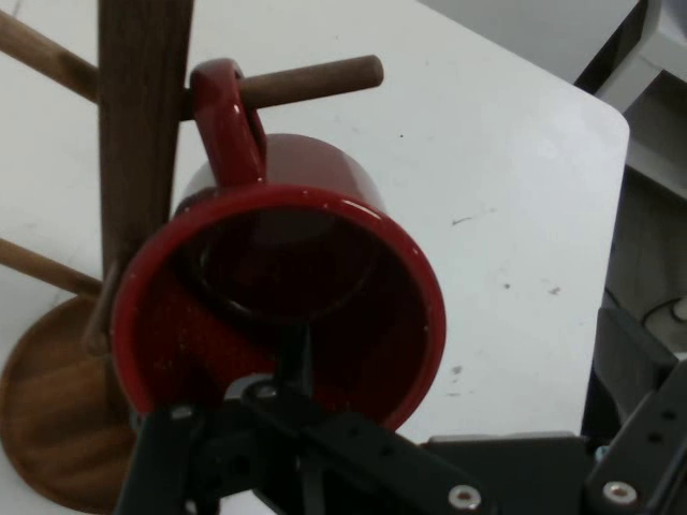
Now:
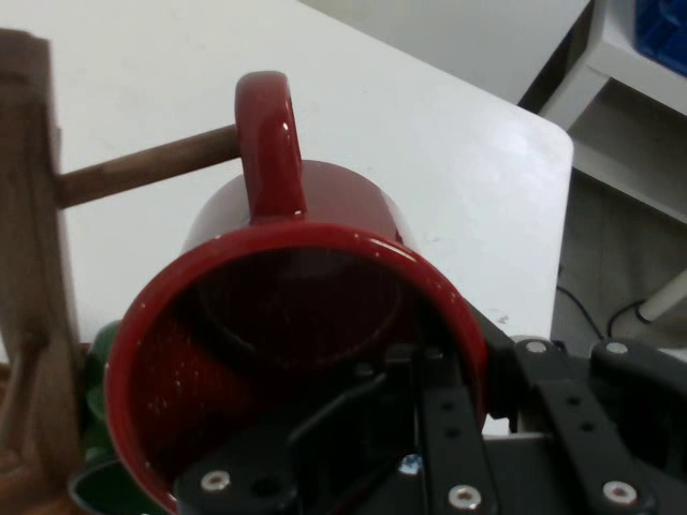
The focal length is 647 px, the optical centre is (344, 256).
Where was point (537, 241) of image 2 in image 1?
[590, 219]
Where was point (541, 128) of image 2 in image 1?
[598, 110]
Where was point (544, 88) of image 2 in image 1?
[592, 80]
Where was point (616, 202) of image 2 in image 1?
[657, 199]
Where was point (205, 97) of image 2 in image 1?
[274, 59]
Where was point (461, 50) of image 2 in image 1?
[514, 35]
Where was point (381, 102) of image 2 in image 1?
[442, 74]
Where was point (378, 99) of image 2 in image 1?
[439, 71]
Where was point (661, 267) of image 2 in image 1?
out of view
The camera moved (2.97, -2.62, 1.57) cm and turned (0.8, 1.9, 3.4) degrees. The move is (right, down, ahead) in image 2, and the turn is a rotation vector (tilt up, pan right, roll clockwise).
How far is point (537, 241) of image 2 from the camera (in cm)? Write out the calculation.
Same point in image 1: (590, 219)
Lens distortion: small
With the camera's turn undone = (590, 219) rotated by (-0.8, -1.9, -3.4) degrees = (563, 215)
Disparity in x = 563 - 537 = 26 px
Pixels from centre = 563 - 344 = 219 px
Depth = (focal length * move right - pixels from centre * move ahead) / disparity = (647 * 2.97 - 219 * 1.57) / 26 = (1921.59 - 343.83) / 26 = 1577.76 / 26 = 60.7 cm
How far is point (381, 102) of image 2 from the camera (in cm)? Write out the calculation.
Same point in image 1: (442, 74)
Lens distortion: small
With the camera's turn undone = (442, 74) rotated by (-0.8, -1.9, -3.4) degrees = (409, 80)
Disparity in x = 409 - 381 = 28 px
Pixels from centre = 409 - 344 = 65 px
Depth = (focal length * move right - pixels from centre * move ahead) / disparity = (647 * 2.97 - 65 * 1.57) / 28 = (1921.59 - 102.05) / 28 = 1819.54 / 28 = 65.0 cm
